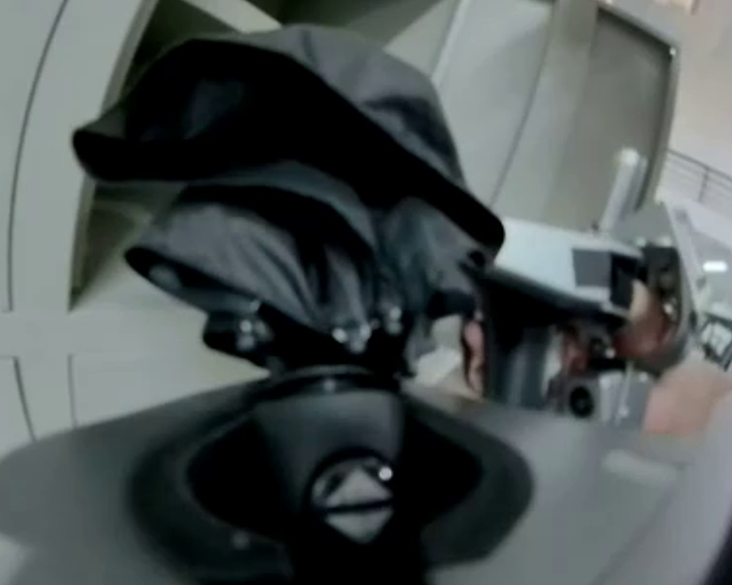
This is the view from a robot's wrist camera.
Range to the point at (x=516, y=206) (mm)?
Estimated at 268 millimeters.
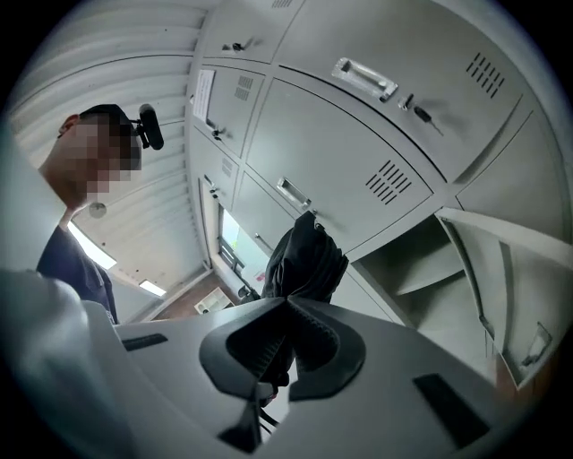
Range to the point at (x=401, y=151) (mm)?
Estimated at 170 millimeters.
